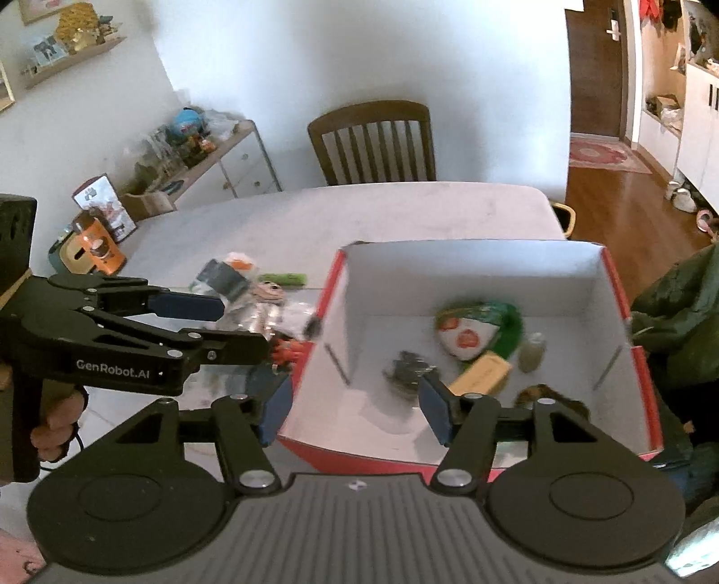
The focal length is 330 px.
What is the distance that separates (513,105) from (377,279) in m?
1.028

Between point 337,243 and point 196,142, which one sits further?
point 196,142

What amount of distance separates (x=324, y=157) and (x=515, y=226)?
2.853 feet

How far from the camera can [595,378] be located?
0.263 metres

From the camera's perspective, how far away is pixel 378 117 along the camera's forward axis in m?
1.015

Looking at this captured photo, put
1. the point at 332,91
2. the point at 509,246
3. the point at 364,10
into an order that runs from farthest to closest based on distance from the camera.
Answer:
the point at 332,91 > the point at 364,10 > the point at 509,246

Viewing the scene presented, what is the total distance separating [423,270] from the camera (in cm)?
34.1

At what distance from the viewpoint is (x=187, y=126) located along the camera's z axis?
1077 mm

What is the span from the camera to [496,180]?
117.4 cm

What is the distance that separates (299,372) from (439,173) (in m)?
1.159

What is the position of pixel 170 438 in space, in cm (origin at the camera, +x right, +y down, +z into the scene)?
(-4.3, 3.3, 6.4)

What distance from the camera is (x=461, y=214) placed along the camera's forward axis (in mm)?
512

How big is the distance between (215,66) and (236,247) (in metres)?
0.993

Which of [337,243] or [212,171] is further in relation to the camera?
[212,171]

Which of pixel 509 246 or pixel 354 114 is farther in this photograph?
pixel 354 114

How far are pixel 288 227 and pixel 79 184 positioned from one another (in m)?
0.888

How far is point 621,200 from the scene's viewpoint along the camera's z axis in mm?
1477

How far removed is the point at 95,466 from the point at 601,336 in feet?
1.166

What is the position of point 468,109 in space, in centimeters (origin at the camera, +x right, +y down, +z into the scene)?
(39.8, -66.5, 100.5)

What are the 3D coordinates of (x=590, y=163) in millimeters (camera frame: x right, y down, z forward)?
(1657, -943, 1789)

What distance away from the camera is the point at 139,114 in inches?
39.90

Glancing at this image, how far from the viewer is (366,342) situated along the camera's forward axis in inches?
14.96

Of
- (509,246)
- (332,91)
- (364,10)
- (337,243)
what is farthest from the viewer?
(332,91)
